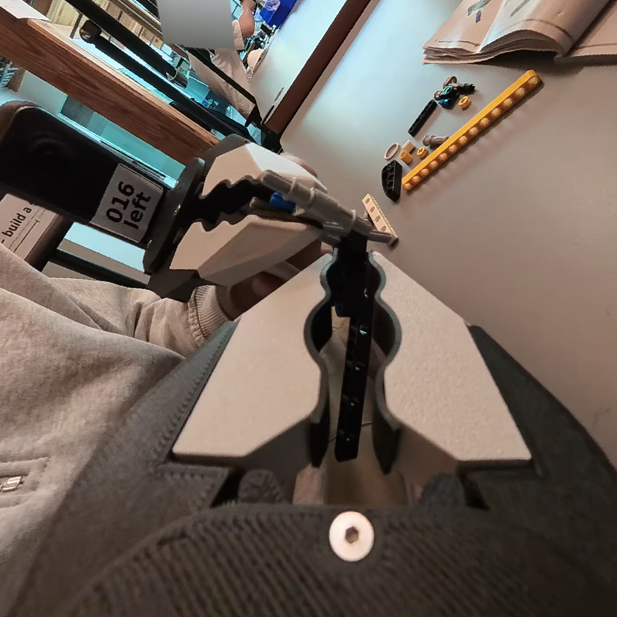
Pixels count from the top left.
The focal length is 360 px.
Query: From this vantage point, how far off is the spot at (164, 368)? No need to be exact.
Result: Around 30 cm.
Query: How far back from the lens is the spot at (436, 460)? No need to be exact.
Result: Around 7 cm.
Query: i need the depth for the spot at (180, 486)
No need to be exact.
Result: Approximately 6 cm.
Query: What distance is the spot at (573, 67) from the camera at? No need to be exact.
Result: Its depth is about 17 cm.
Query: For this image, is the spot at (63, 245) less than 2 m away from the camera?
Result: no
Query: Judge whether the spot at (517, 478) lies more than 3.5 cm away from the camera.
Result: yes
